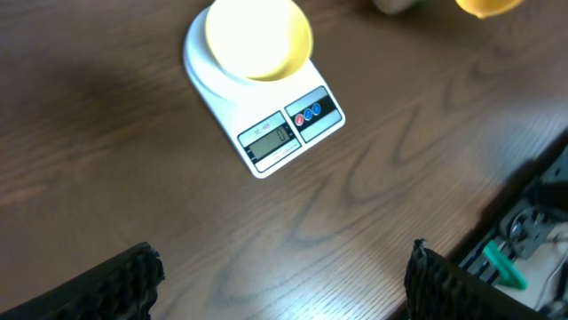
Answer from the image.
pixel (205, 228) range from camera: 34.7 cm
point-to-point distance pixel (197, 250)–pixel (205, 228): 2.7 cm
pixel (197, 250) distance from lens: 34.0 cm
